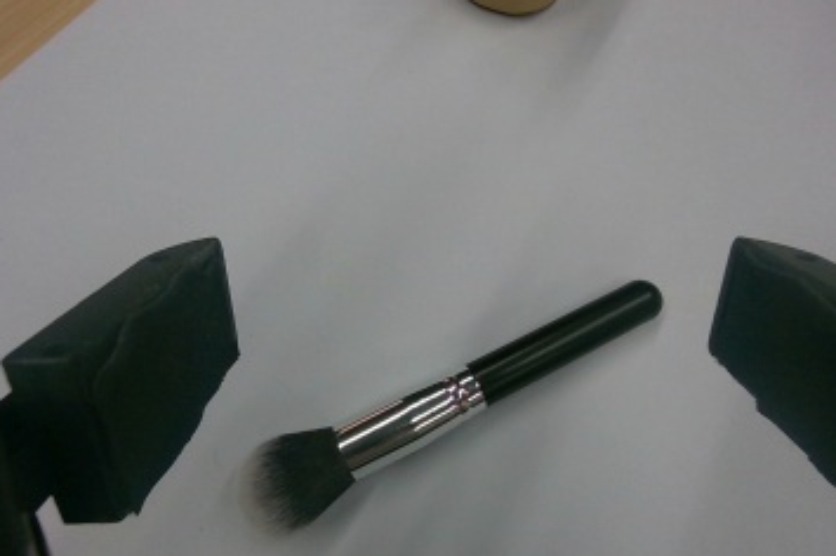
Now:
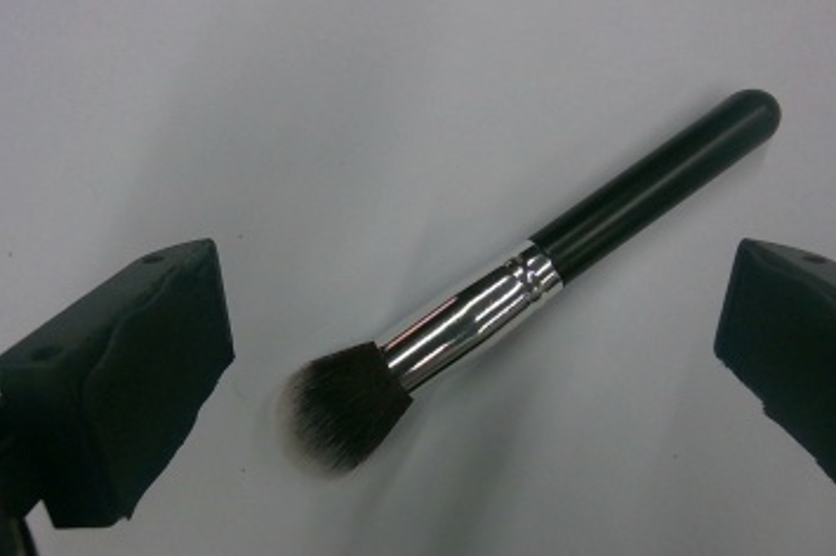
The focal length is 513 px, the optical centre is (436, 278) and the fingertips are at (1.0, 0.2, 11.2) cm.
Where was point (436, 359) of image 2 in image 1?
[378, 447]
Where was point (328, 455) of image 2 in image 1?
[276, 515]
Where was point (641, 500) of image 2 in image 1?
out of view
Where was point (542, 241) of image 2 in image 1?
[474, 368]
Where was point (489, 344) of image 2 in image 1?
[422, 442]
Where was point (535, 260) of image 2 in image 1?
[467, 381]
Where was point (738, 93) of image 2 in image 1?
[631, 281]
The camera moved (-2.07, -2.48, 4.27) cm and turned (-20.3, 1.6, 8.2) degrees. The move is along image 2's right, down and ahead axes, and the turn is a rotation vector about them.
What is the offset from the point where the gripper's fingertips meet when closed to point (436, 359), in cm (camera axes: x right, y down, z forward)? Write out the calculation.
Same point in image 1: (378, 447)
Lens distortion: small
Corrected for the turn = (378, 447) rotated by (20.3, -1.6, -8.2) degrees = (378, 267)
Disparity in y = 267 − 359 = -92 px
Pixels from centre = 267 − 278 = -11 px
Depth = (focal length × move down − pixels from centre × move ahead) / disparity = (513 × (-2.48) − (-11) × 4.27) / (-92) = (-1272.24 − (-46.97)) / (-92) = -1225.27 / (-92) = 13.3 cm
Right of the camera = (x − centre x) × depth / focal length = (436 − 436) × 13.3 / 513 = 0.0 cm
Down from the camera = (y − centre y) × depth / focal length = (359 − 278) × 13.3 / 513 = 2.1 cm
Offset = (right, down, depth) − fingertips = (0.0, 2.1, 13.3) − (1.0, 0.2, 11.2) = (-1.0, 1.9, 2.1) cm
Between the fingers? no
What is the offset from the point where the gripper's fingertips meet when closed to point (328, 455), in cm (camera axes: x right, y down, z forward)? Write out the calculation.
Same point in image 1: (276, 515)
Lens distortion: small
Corrected for the turn = (276, 515) rotated by (20.3, -1.6, -8.2) degrees = (296, 339)
Disparity in y = 339 − 455 = -116 px
Pixels from centre = 339 − 278 = 61 px
Depth = (focal length × move down − pixels from centre × move ahead) / disparity = (513 × (-2.48) − 61 × 4.27) / (-116) = (-1272.24 − 260.47) / (-116) = -1532.71 / (-116) = 13.2 cm
Right of the camera = (x − centre x) × depth / focal length = (328 − 436) × 13.2 / 513 = -2.8 cm
Down from the camera = (y − centre y) × depth / focal length = (455 − 278) × 13.2 / 513 = 4.6 cm
Offset = (right, down, depth) − fingertips = (-2.8, 4.6, 13.2) − (1.0, 0.2, 11.2) = (-3.8, 4.4, 2.0) cm
Between the fingers? no
